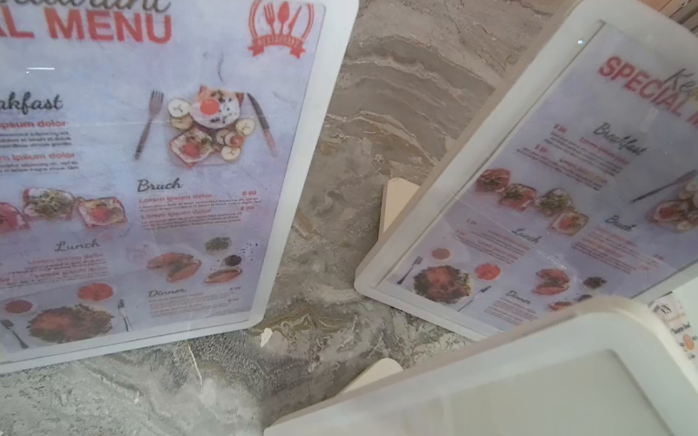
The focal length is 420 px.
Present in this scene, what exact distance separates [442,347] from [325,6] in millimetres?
266

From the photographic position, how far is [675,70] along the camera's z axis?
19.4 cm

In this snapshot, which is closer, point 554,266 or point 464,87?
point 554,266

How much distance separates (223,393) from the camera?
0.849 feet

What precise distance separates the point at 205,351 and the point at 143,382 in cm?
4.0

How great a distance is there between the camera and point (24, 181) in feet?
0.435

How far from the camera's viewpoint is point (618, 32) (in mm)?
186

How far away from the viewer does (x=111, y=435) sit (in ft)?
0.746

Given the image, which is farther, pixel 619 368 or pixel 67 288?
pixel 67 288

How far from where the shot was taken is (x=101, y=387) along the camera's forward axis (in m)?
0.234

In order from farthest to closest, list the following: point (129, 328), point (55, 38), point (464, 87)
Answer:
point (464, 87), point (129, 328), point (55, 38)

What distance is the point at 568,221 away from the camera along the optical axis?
25.3 centimetres

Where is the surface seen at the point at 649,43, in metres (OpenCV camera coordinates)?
(0.120, -0.066, 0.188)

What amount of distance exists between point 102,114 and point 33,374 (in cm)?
18.3

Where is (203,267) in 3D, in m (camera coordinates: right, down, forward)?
(-0.075, 0.024, 0.206)

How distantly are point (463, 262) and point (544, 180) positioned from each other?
0.237 feet

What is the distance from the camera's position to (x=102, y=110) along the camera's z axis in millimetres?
125

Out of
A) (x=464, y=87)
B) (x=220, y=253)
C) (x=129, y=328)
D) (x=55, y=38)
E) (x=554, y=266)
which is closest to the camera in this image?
(x=55, y=38)

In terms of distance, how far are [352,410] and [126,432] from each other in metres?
0.143

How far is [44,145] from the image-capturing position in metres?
0.126

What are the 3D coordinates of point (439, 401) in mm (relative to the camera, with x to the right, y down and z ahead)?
(31, 61, 153)

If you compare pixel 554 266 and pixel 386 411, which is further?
pixel 554 266

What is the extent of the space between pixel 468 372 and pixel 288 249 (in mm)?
191
